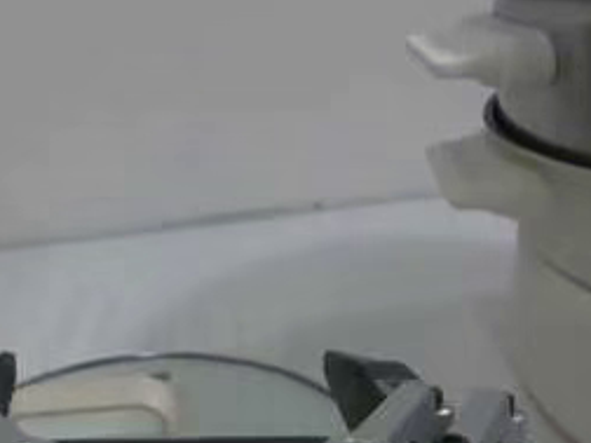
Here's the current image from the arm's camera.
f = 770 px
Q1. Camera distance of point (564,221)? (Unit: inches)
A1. 13.4 inches

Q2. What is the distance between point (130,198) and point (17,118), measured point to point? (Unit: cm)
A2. 12.9 centimetres

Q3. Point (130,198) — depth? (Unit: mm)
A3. 714 millimetres

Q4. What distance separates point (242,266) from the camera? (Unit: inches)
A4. 24.8 inches

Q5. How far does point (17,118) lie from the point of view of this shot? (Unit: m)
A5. 0.679 metres

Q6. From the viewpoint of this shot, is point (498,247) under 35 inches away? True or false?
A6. true

